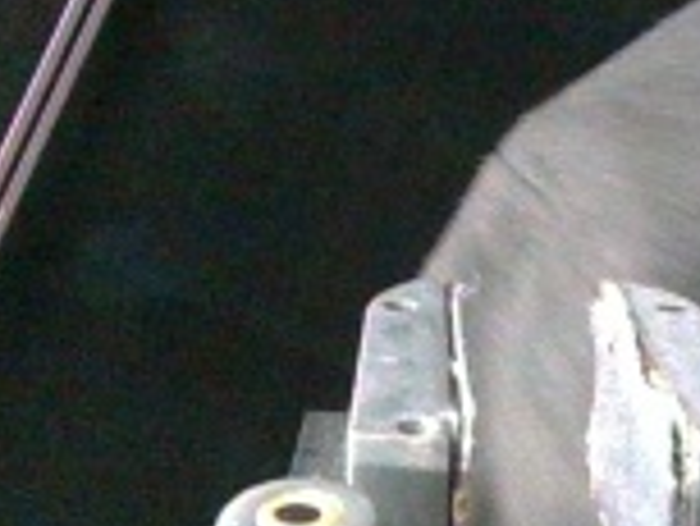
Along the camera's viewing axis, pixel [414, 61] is 119.5 cm out.
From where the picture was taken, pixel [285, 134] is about 117.9 cm away.
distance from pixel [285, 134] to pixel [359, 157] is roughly 9.2 cm
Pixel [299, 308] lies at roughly 122.6 cm from the camera.
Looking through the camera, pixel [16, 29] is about 108.6 cm away.
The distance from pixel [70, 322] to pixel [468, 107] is 53.4 cm.
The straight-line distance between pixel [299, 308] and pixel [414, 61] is 32.8 cm.
